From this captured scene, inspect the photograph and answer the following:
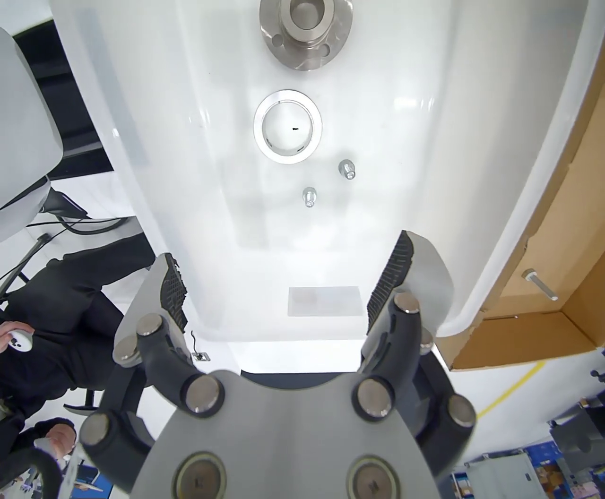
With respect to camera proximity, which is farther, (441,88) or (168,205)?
(168,205)

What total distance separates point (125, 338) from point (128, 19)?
0.638ft

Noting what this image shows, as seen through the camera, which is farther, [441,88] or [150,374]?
[441,88]

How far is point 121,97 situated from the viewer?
0.538 feet

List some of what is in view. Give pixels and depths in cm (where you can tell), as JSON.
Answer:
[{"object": "cardboard box", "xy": [558, 236]}, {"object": "silver ring", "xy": [288, 126]}, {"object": "long bolt", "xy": [539, 284]}, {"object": "metal flange", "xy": [305, 29], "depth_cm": 12.1}]

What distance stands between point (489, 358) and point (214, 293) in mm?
346

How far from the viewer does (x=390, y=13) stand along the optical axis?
12.7cm

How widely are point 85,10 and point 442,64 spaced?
241 millimetres

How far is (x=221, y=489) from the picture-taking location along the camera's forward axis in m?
0.042

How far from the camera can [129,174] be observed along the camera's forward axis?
0.101 m

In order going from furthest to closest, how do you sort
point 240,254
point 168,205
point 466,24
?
1. point 240,254
2. point 168,205
3. point 466,24

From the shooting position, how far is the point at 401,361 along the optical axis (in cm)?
6.5

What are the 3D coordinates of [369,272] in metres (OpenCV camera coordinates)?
(0.090, 0.035, 0.253)

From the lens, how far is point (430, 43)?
135mm

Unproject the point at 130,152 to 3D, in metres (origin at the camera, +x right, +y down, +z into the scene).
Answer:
(-0.071, -0.040, 0.100)

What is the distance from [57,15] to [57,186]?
0.715 metres

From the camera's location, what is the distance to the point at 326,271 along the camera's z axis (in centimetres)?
25.5

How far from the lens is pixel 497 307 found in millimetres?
280
